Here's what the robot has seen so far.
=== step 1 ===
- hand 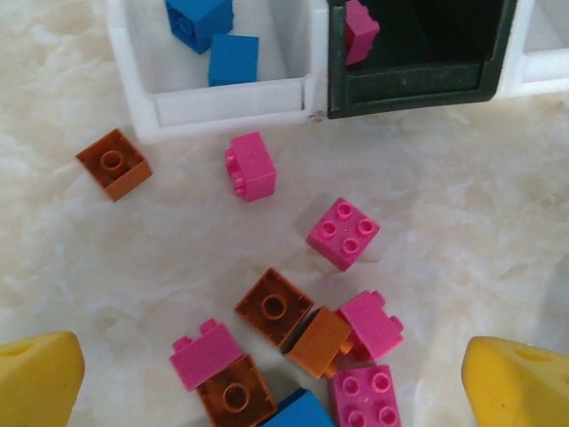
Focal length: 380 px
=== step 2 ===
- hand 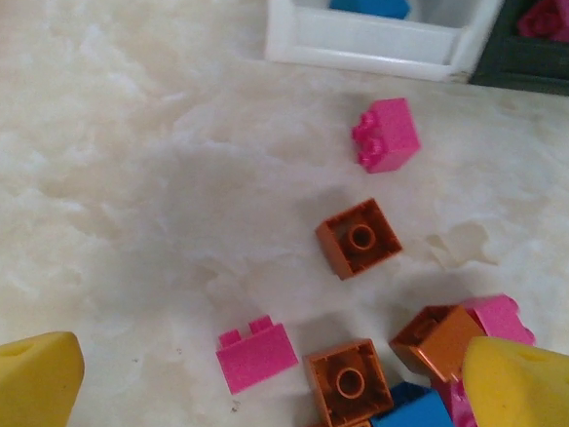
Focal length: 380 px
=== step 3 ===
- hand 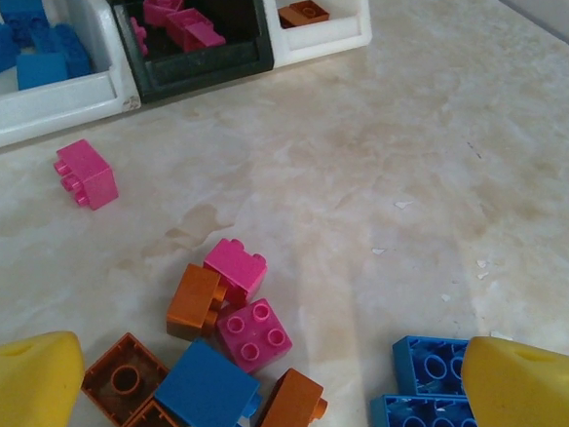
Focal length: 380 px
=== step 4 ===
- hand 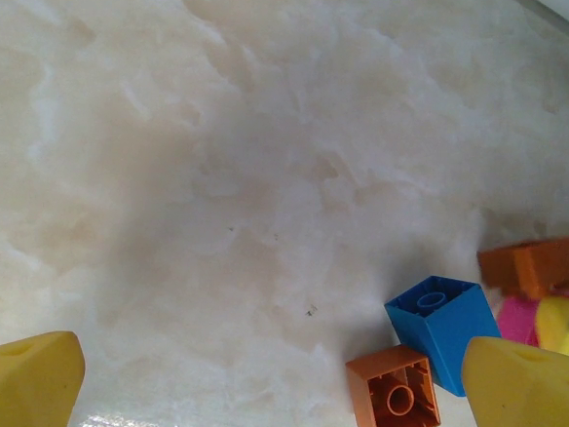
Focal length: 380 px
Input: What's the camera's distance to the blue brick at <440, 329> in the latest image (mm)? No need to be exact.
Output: Roughly 163 mm from the viewpoint.
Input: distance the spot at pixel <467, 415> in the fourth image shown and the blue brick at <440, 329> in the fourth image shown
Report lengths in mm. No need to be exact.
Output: I'd say 75 mm.
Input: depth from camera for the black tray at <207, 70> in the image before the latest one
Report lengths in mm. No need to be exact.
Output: Roughly 300 mm from the viewpoint.
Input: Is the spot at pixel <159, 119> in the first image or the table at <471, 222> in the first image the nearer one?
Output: The spot at pixel <159, 119> in the first image, I think.
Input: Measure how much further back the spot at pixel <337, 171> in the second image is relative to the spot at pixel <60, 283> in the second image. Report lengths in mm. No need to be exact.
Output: 42 mm farther.
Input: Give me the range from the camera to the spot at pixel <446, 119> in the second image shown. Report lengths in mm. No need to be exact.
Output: I'd estimate 253 mm.
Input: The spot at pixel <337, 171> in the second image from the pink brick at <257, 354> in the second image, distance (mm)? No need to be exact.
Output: It comes to 115 mm.
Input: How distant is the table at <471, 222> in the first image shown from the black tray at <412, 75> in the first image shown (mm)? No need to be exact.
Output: Estimated: 106 mm.
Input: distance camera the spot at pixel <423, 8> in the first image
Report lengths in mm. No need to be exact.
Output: It's roughly 317 mm from the lens.
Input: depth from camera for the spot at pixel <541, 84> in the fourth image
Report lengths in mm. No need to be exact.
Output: Approximately 225 mm.
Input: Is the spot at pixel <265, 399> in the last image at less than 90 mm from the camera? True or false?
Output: false
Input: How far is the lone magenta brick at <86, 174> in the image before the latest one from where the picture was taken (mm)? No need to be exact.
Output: The camera is 227 mm from the lone magenta brick at <86, 174> in the image before the latest one.
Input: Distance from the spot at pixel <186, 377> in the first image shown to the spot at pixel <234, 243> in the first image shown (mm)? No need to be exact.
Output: 86 mm or so.
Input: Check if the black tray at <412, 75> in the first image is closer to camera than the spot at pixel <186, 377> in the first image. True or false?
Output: false
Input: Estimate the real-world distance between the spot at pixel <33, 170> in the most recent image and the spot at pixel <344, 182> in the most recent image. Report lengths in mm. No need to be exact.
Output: 135 mm
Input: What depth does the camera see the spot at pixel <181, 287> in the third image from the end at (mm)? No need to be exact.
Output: It's roughly 198 mm from the lens.
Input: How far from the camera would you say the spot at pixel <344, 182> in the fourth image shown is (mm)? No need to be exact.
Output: 187 mm or so.
